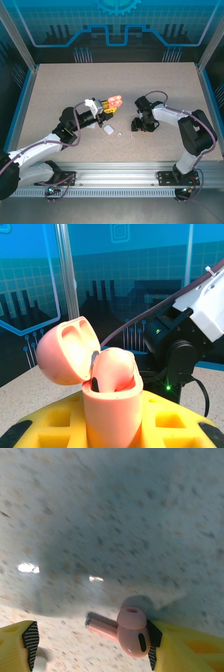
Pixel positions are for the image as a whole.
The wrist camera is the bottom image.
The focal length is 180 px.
1. L/R offset to the pink earbud at (130, 630) from the tips (m)?
0.018 m to the right
